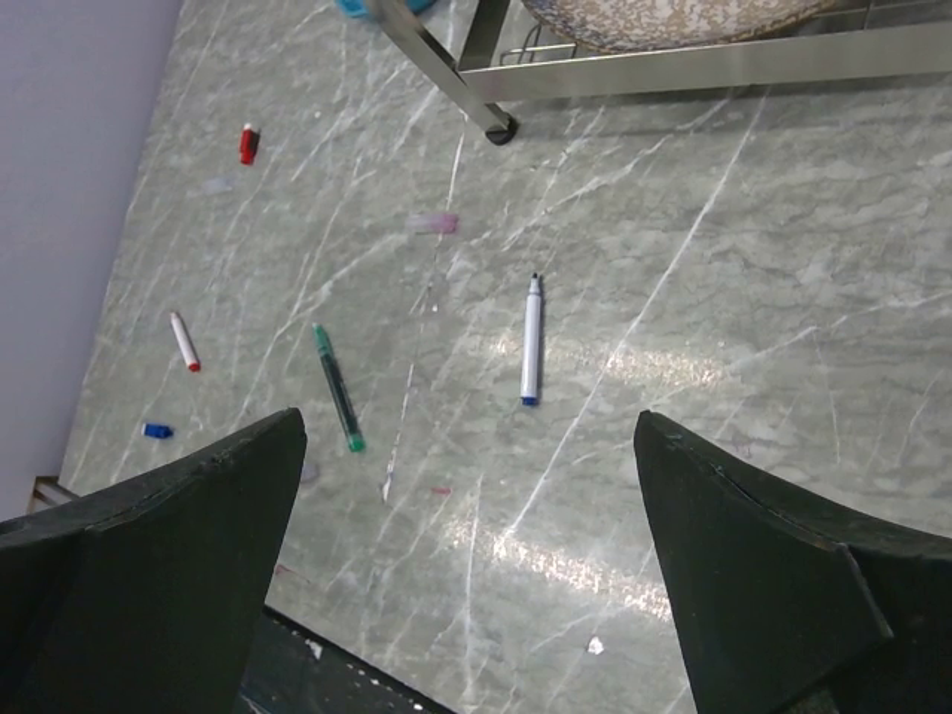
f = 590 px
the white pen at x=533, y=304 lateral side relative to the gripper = Right
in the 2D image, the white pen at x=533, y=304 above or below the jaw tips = Above
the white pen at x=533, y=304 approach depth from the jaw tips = 18.8 cm
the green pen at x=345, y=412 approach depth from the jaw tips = 17.2 cm
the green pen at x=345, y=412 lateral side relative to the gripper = Left
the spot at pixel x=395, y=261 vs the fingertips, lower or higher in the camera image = Higher
